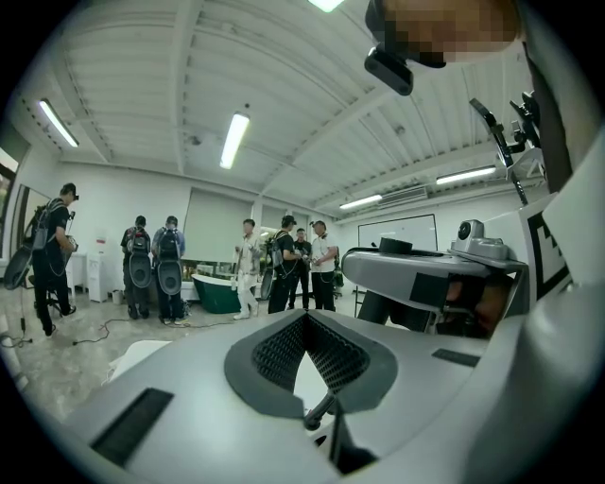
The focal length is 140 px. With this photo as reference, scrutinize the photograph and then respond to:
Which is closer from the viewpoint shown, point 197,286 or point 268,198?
point 197,286

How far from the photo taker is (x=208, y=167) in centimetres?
250.8

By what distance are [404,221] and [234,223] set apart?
3.527 metres

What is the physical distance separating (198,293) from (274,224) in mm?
2520

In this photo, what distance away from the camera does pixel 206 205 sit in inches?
114.51

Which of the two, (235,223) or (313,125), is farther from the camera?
(235,223)

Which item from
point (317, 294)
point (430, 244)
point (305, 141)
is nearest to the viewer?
point (430, 244)

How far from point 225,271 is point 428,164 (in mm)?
4875

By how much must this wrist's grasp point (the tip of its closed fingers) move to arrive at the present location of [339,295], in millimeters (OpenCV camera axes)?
(1104, 1702, 4186)

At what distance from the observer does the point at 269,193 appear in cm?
361.7

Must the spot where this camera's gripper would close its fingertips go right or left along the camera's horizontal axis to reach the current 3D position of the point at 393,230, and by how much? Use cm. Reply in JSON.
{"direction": "right", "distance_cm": 134.4}

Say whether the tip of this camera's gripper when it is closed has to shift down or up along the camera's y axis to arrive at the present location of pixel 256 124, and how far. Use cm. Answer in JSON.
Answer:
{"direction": "up", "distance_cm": 168.8}

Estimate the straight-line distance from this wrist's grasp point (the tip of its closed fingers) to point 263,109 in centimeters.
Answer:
220.2

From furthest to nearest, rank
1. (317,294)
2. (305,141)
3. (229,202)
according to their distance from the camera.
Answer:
(229,202)
(317,294)
(305,141)

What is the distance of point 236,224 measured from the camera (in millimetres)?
3366

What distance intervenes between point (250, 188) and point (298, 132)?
1.922m

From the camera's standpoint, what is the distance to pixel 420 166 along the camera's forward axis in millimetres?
2086

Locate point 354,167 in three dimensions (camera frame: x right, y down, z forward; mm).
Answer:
(1005, -1453, 2600)

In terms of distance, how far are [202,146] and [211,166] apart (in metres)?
0.661

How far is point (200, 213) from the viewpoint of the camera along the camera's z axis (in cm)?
282.2

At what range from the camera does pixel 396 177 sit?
247.1 centimetres

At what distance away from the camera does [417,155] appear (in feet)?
6.387

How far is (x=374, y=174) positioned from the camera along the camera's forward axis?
2.747 m

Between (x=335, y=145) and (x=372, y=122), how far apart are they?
69.5cm

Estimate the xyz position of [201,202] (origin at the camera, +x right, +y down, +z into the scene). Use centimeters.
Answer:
(-237.8, -86.7, 283.8)

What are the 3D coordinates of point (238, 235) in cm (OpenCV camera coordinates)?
(-165.1, -10.8, 338.9)

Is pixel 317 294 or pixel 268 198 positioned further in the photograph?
pixel 268 198
